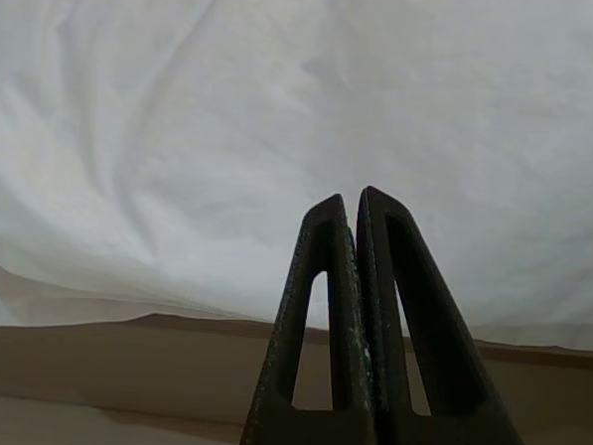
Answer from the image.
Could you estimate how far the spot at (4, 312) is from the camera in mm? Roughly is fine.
582
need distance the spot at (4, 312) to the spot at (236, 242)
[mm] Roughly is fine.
321
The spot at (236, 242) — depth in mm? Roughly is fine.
369
